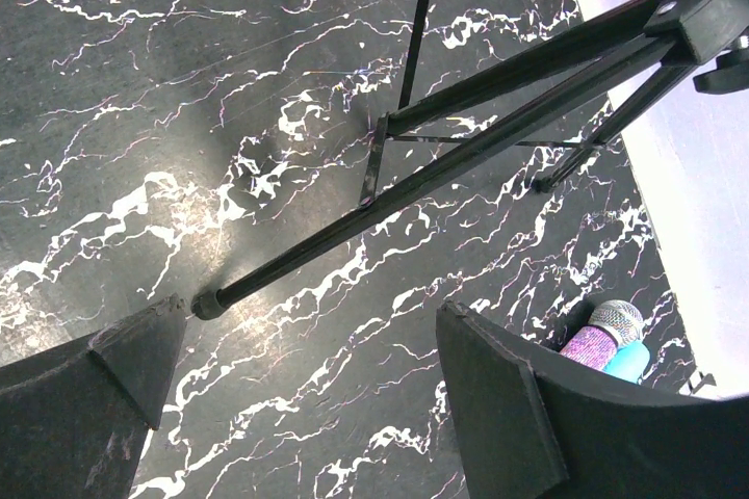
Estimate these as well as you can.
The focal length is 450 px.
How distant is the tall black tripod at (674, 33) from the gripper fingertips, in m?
About 0.165 m from the tall black tripod at (674, 33).
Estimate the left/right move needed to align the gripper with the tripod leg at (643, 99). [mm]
Roughly 192 mm to the right for the tripod leg at (643, 99).
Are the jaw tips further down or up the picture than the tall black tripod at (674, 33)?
The jaw tips are further down in the picture.
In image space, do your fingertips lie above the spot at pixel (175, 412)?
Yes.
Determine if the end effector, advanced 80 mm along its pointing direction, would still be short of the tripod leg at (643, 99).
yes
